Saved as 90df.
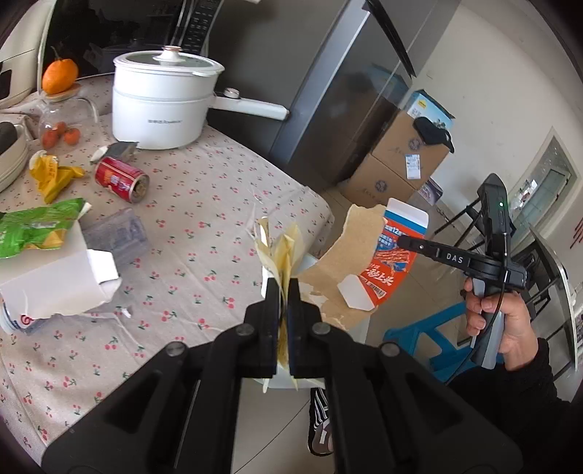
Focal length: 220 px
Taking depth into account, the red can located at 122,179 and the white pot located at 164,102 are 0.157 m apart.
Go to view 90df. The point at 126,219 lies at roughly 0.209 m from the camera.
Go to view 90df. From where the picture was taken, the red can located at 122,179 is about 0.255 m away.
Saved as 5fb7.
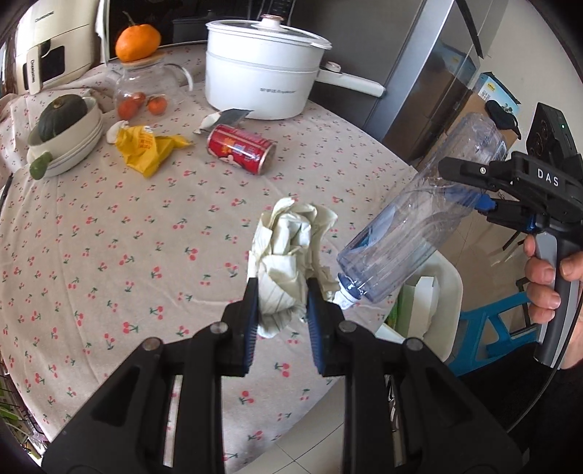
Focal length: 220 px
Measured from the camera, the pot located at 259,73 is 0.297 m away.
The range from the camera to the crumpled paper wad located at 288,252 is 0.112 m.
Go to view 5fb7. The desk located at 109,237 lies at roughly 0.208 m from the camera.
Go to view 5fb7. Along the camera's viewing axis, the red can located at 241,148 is 0.277 m out.
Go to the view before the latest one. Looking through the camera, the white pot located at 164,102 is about 0.304 m away.
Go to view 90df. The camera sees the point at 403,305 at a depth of 0.867 m.
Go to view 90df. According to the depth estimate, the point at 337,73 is 0.453 m from the camera.
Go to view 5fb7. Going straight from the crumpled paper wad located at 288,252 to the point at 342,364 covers 0.061 m.
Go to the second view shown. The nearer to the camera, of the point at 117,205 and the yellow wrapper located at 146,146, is the point at 117,205.
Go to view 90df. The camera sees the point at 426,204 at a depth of 2.065 m.
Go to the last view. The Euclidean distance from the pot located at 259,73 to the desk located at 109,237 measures 0.322 m.
